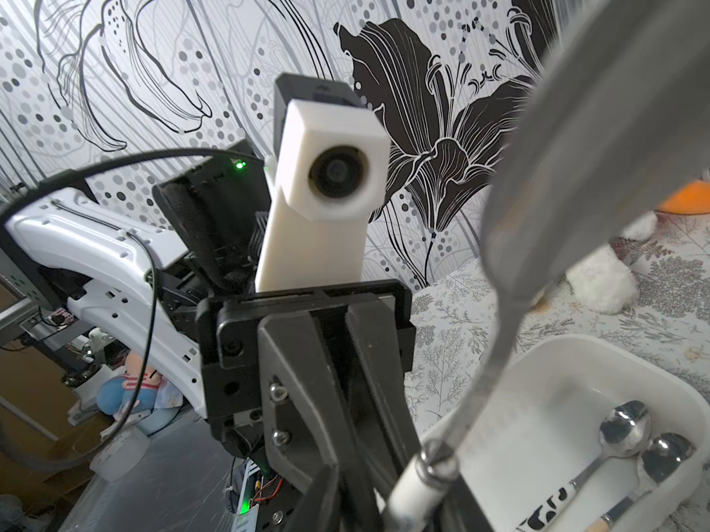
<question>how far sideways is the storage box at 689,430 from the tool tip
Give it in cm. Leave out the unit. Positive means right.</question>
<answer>24.5</answer>
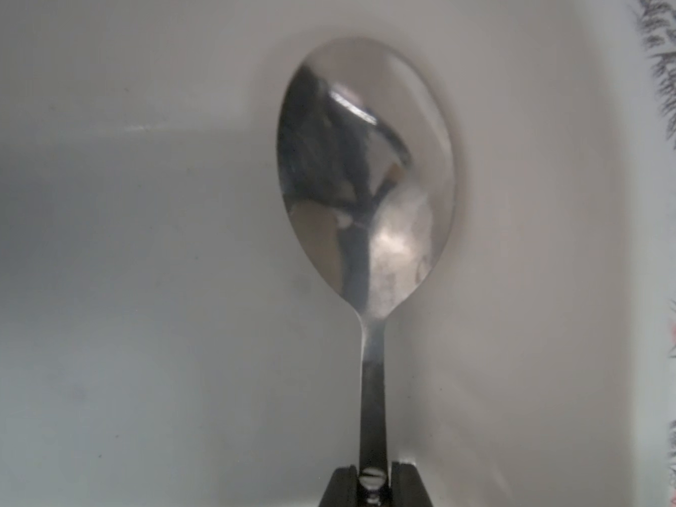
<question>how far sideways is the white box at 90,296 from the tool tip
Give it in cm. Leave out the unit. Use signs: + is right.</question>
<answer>-7.0</answer>
